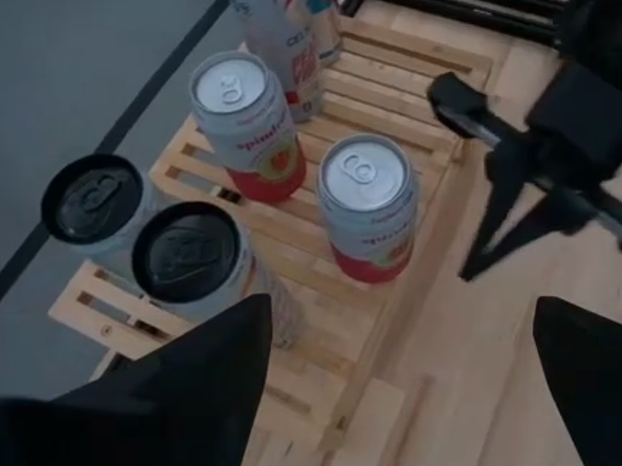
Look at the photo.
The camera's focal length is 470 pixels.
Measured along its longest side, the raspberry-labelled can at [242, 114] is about 0.12m.
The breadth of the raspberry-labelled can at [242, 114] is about 0.06m.
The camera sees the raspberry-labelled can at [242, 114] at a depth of 0.31m.
